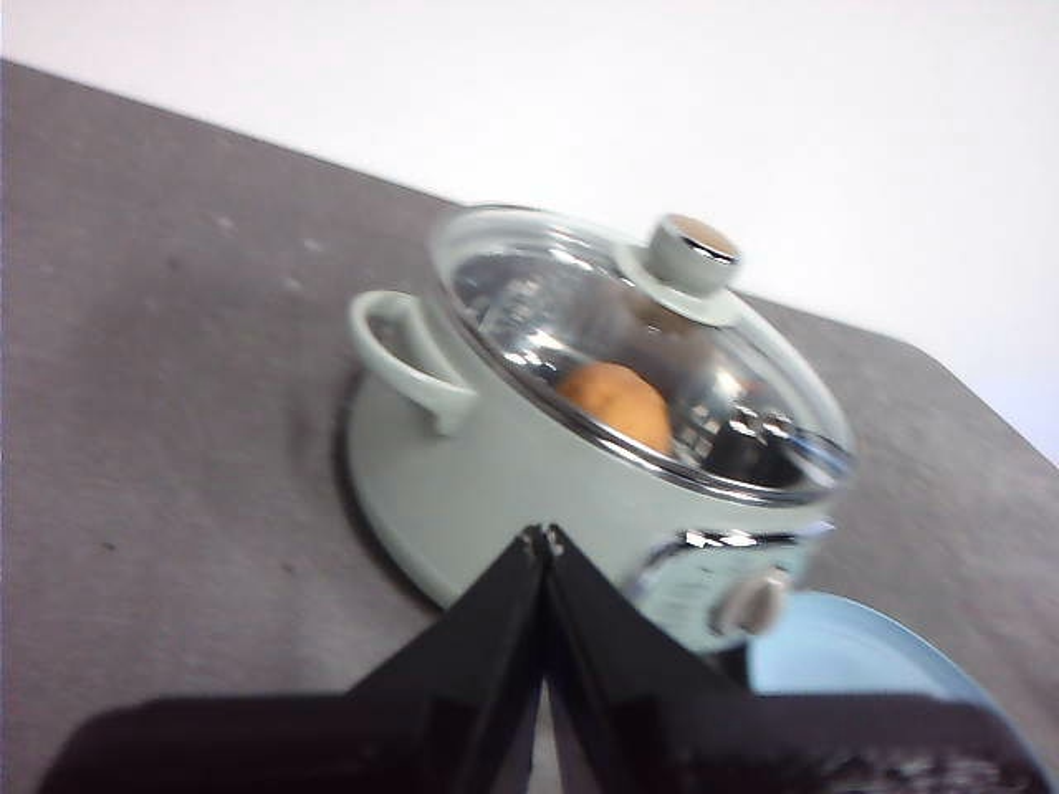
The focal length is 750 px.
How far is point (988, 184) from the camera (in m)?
1.00
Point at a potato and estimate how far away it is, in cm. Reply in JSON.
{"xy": [616, 402], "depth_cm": 37.4}
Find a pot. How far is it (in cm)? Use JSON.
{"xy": [480, 480], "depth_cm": 30.4}
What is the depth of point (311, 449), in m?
0.41
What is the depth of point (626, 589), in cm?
30.5
